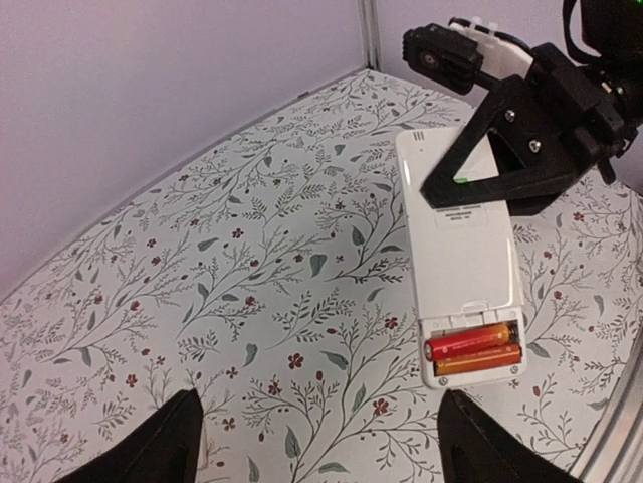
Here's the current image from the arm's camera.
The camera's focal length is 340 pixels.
Aligning with the white remote control near (457, 247). Lateral correction? Vertical correction? (in m) -> 0.07 metres to the right; 0.02 metres up
Distance of the floral table cloth near (252, 263) from the gripper fingertips? (in m) -> 0.34 metres
How far does the hand need to go straight ahead to be even with the white remote control near (457, 247)? (in m) -> 0.08 metres
